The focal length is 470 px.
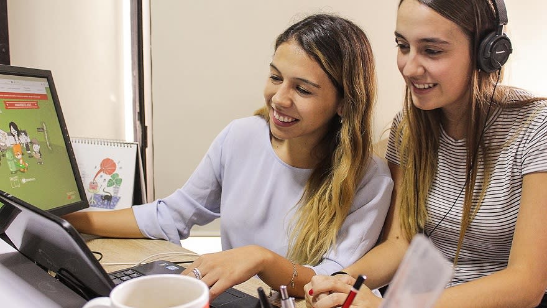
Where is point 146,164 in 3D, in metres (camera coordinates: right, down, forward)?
(-0.58, 0.05, 2.15)

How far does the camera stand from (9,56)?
1.39m

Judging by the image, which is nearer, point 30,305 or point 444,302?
point 30,305

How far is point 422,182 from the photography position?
3.65ft

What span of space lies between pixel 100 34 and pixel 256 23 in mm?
703

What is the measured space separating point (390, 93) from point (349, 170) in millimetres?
1056

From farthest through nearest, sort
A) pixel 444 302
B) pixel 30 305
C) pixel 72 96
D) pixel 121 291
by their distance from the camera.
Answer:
1. pixel 72 96
2. pixel 444 302
3. pixel 30 305
4. pixel 121 291

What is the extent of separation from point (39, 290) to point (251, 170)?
0.62 meters

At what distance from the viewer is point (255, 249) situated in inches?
33.3

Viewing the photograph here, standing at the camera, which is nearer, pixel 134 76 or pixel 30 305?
pixel 30 305

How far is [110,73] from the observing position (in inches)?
85.5

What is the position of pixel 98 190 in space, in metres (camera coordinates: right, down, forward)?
(-0.44, 0.09, 1.19)

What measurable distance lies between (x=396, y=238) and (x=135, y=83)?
60.2 inches

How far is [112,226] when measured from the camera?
43.6 inches

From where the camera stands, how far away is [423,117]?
3.59ft

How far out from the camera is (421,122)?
110cm

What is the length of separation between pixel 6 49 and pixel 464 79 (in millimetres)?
1215

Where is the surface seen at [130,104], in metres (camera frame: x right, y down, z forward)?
(-0.67, -0.23, 2.22)

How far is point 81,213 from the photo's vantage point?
43.6 inches

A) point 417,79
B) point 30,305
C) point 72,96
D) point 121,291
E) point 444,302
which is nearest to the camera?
point 121,291

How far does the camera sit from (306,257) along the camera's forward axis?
3.46ft

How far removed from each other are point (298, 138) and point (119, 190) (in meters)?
0.48

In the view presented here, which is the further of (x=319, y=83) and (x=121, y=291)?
(x=319, y=83)
